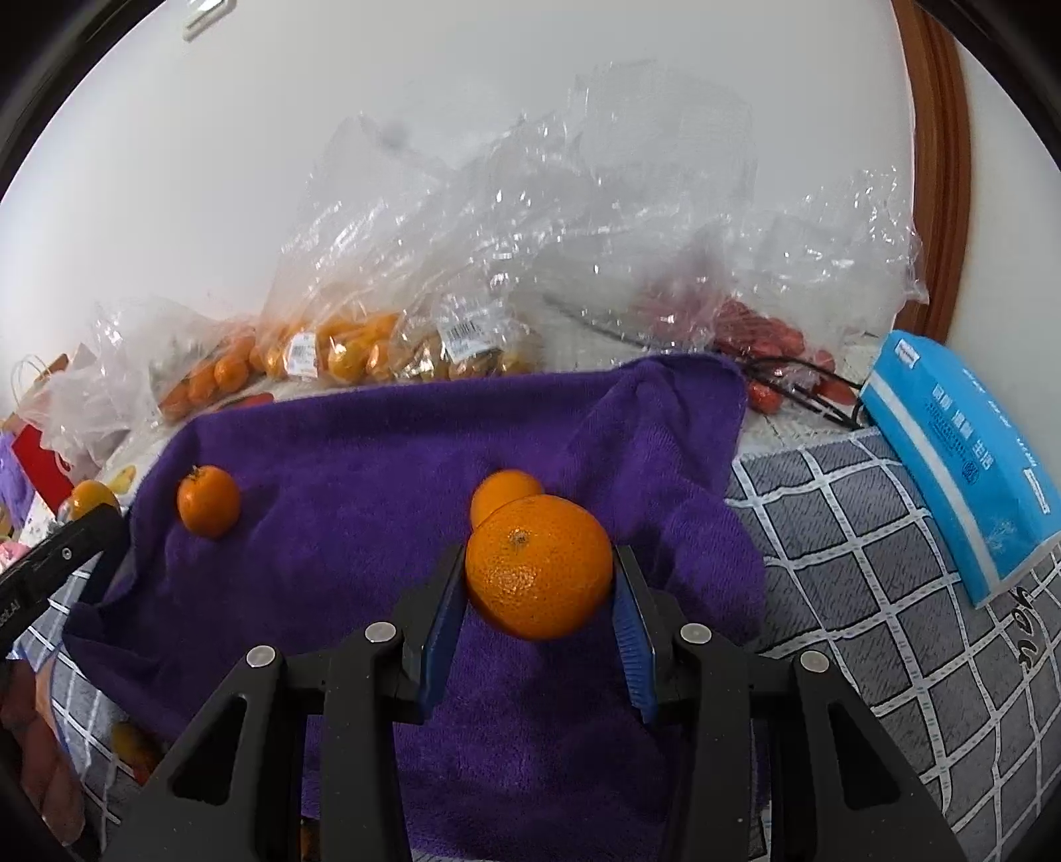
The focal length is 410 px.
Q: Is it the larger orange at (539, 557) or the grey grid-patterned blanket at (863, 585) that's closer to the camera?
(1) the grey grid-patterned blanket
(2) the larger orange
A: 2
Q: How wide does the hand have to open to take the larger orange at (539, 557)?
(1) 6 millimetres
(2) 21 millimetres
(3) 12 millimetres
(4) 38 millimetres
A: 4
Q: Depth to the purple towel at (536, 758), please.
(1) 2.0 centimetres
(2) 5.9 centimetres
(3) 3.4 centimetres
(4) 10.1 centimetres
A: 4
